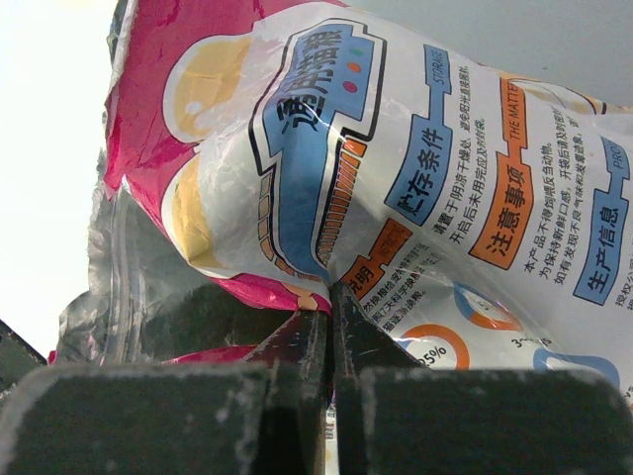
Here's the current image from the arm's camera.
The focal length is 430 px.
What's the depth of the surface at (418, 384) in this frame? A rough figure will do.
~0.03 m
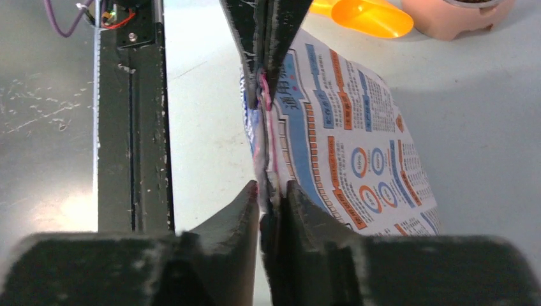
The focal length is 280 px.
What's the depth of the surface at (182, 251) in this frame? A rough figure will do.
~0.04 m
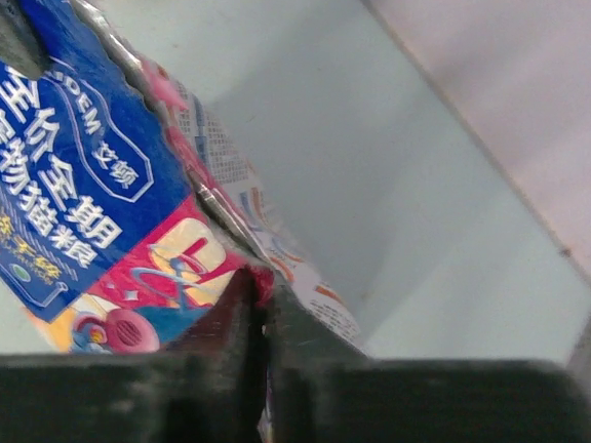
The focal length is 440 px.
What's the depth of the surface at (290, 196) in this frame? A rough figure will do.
~0.46 m
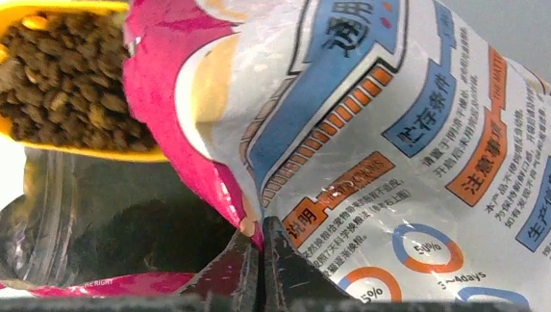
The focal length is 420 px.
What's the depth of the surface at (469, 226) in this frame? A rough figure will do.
~0.14 m
